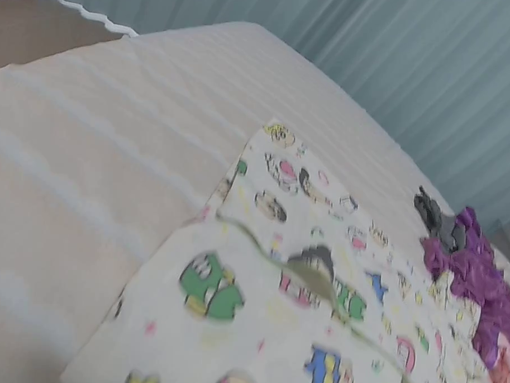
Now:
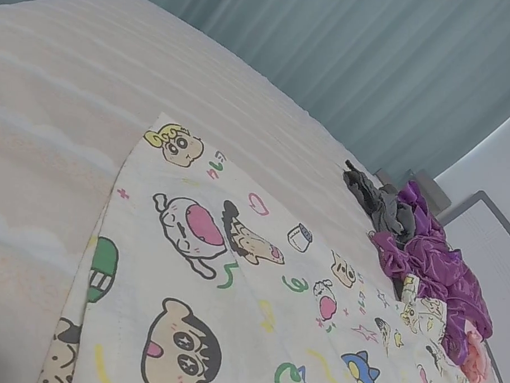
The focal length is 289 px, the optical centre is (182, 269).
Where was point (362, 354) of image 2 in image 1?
[377, 274]
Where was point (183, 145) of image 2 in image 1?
[283, 136]
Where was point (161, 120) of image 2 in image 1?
[272, 121]
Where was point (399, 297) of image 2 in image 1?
[434, 286]
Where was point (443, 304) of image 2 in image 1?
[477, 307]
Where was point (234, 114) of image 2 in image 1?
[323, 130]
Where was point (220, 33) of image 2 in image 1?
[329, 65]
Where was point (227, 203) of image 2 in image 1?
[303, 169]
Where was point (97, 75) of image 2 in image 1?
[237, 90]
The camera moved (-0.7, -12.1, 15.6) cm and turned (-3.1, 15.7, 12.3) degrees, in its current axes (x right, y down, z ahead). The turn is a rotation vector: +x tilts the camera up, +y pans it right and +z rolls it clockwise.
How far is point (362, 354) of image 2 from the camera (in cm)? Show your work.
Same point in image 1: (377, 274)
Lens distortion: too large to triangulate
Depth by eye ≈ 20.5 cm
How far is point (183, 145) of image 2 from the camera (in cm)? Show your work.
Same point in image 1: (283, 136)
Lens distortion: too large to triangulate
Depth by eye ≈ 21.5 cm
